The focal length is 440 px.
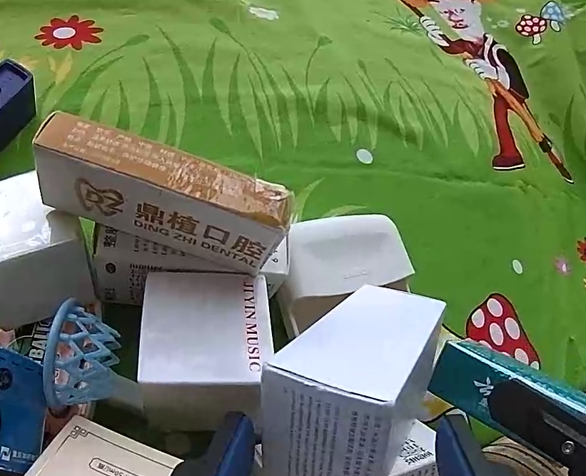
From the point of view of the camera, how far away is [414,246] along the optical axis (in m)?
0.233

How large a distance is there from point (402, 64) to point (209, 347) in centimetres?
26.2

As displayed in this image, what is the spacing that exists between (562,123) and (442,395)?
0.317 meters

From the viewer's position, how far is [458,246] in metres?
0.247

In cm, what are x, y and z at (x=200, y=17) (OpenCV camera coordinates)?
(-6.1, -14.0, 25.0)

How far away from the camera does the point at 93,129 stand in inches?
4.53

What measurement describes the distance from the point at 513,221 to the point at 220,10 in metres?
0.241

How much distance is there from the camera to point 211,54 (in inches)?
9.42

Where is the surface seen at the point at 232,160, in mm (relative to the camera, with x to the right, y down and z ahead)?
(-30, -38, 214)

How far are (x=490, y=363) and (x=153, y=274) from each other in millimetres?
131

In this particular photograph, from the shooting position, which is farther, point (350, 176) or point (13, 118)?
point (350, 176)

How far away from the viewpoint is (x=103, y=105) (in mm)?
201

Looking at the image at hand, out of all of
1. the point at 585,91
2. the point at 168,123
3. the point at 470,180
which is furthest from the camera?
the point at 585,91

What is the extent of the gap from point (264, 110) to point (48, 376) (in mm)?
174

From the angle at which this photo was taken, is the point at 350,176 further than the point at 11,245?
Yes

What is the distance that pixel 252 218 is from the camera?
12.0 centimetres

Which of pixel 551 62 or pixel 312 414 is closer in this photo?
pixel 312 414

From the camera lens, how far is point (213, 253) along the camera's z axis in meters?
0.135

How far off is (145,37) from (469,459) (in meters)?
0.256

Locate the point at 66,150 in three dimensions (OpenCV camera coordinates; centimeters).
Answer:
(-6.3, -2.6, 10.9)

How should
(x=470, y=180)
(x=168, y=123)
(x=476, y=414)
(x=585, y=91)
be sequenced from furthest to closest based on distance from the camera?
(x=585, y=91), (x=470, y=180), (x=168, y=123), (x=476, y=414)

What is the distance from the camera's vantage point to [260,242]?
0.419ft

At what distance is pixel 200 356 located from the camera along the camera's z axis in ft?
0.396
